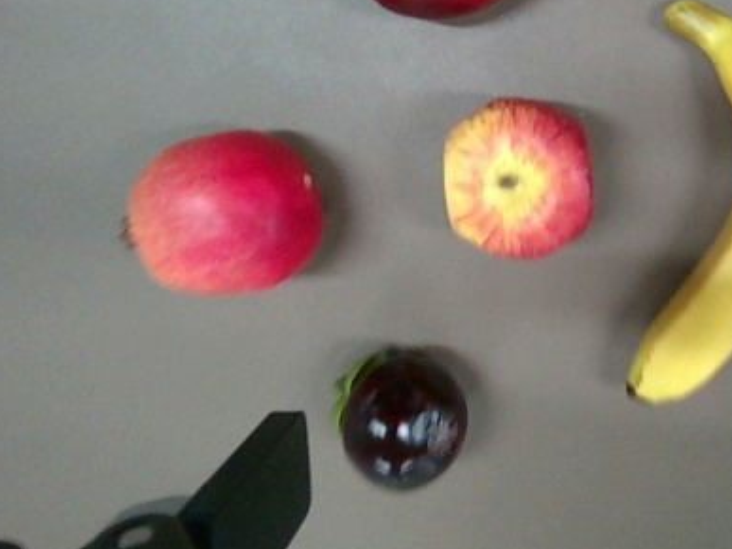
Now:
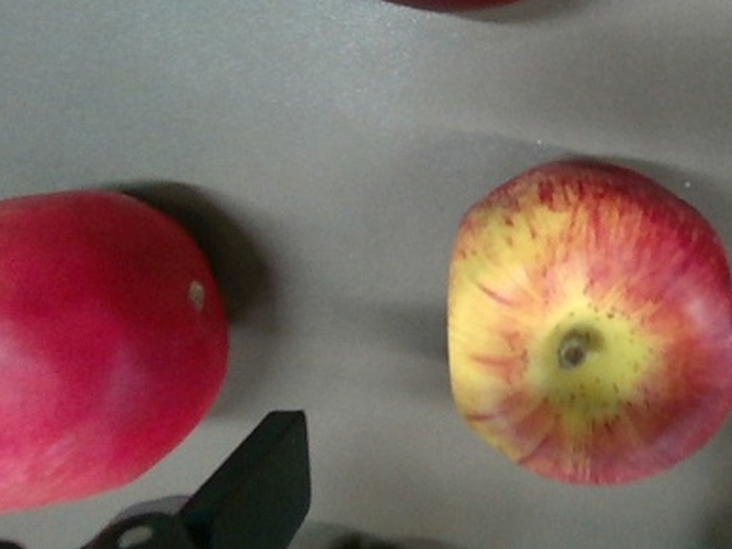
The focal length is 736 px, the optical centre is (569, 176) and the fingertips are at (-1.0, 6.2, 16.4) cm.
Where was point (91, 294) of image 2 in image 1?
[259, 172]
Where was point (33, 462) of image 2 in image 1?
[237, 255]
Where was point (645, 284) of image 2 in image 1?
[539, 143]
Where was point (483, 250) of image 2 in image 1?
[459, 133]
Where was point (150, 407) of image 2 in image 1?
[287, 236]
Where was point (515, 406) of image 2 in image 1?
[479, 209]
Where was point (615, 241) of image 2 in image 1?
[523, 122]
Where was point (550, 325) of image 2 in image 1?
[494, 167]
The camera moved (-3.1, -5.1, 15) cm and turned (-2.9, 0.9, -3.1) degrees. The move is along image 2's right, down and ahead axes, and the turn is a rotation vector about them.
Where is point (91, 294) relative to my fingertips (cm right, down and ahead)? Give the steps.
Same point in image 1: (259, 172)
Lens distortion: small
Without the rotation = (259, 172) rotated by (2.9, -0.9, 3.1) degrees = (246, 117)
Disparity in y = 117 - 294 = -177 px
Pixels from centre = 117 - 176 = -59 px
Depth = (focal length * move down - pixels from centre * move ahead) / disparity = (736 * (-5.1) - (-59) * 15) / (-177) = (-3753.6 - (-885)) / (-177) = -2868.6 / (-177) = 16.2 cm
Right of the camera: about -10.7 cm
Down from the camera: about 2.6 cm
From the fingertips = (right, down, depth) - fingertips = (-10.7, 2.6, 16.2) - (-1.0, 6.2, 16.4) = (-9.7, -3.6, -0.2) cm
Is that point where the fingertips would close? no
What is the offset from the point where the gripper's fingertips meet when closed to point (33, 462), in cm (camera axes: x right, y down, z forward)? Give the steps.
Same point in image 1: (237, 255)
Lens distortion: small
Without the rotation = (237, 255) rotated by (2.9, -0.9, 3.1) degrees = (221, 200)
Disparity in y = 200 - 462 = -262 px
Pixels from centre = 200 - 176 = 24 px
Depth = (focal length * move down - pixels from centre * move ahead) / disparity = (736 * (-5.1) - 24 * 15) / (-262) = (-3753.6 - 360) / (-262) = -4113.6 / (-262) = 15.7 cm
Right of the camera: about -11.6 cm
Down from the camera: about 6.2 cm
From the fingertips = (right, down, depth) - fingertips = (-11.6, 6.2, 15.7) - (-1.0, 6.2, 16.4) = (-10.6, 0.0, -0.7) cm
Is that point where the fingertips would close? no
